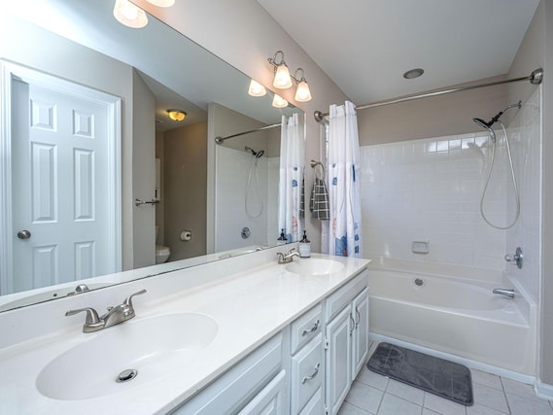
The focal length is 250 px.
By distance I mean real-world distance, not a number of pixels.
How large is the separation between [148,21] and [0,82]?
1.94 ft

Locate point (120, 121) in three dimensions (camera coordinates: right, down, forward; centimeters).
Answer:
(-58, -32, 94)

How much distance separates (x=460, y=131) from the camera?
250 centimetres

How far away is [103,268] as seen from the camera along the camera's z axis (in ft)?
2.98

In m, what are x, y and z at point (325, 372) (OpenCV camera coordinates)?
(0.24, 0.79, 1.18)

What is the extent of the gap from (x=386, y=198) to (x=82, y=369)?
294cm

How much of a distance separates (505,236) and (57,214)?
10.6 feet

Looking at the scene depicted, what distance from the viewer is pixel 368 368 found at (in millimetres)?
1780

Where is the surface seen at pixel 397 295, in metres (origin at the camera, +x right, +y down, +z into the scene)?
(1.29, 0.94, 2.60)

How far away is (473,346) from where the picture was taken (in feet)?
5.77

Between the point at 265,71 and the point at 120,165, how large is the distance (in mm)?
1182

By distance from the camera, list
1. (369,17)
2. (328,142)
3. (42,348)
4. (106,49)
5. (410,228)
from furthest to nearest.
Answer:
1. (410,228)
2. (328,142)
3. (369,17)
4. (106,49)
5. (42,348)

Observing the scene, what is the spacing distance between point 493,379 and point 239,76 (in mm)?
2587

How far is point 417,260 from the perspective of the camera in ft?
8.82

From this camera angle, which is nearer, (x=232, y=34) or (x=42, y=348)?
(x=42, y=348)

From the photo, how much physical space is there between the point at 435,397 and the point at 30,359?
199 cm

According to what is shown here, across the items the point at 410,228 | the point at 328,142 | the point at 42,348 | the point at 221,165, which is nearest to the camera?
the point at 42,348

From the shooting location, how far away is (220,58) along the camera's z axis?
135 centimetres

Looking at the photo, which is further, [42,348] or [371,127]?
[371,127]

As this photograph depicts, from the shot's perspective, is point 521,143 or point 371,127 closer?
point 521,143

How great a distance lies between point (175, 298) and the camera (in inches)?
41.3

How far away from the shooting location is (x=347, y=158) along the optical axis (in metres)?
2.03

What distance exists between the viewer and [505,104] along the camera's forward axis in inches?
90.8
